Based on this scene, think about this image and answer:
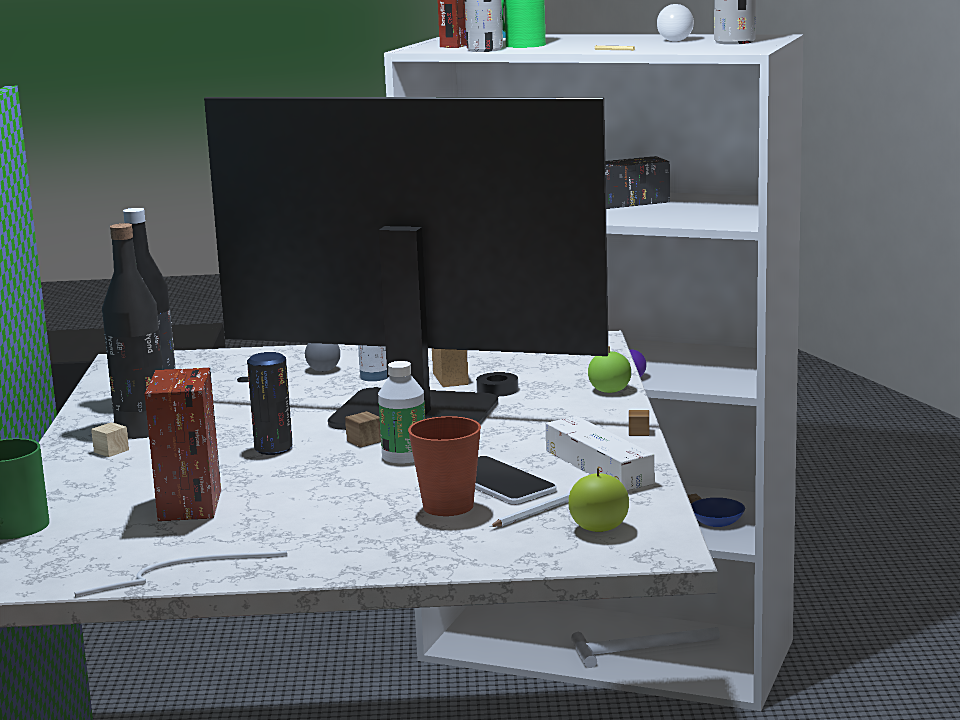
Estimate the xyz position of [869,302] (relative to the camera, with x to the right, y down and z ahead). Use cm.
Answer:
(116.5, -17.2, 497.3)

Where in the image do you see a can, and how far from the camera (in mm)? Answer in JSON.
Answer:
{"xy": [270, 403], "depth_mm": 2251}

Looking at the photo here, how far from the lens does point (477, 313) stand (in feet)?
7.688

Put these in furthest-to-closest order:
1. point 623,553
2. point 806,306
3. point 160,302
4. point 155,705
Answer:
point 806,306
point 155,705
point 160,302
point 623,553

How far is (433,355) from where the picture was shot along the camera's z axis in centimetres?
258.4

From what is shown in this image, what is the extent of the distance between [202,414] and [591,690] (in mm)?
1456

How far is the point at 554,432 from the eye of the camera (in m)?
2.220

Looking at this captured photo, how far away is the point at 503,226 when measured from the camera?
2.295 m

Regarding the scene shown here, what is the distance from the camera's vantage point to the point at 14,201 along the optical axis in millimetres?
2613

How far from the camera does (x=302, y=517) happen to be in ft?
6.744

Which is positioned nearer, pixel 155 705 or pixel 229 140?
pixel 229 140

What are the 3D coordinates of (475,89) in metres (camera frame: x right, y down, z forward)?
(-0.009, -0.540, 3.315)

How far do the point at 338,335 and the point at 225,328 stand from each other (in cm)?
17.8

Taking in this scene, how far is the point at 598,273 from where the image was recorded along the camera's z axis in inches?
89.63

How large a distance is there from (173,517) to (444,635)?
148.1cm

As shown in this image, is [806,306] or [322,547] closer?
[322,547]

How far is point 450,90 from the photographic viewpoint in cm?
329.8

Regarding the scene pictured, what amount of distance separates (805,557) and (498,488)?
6.131 ft

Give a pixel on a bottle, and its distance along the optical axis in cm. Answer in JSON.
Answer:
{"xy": [399, 412], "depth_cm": 220.4}
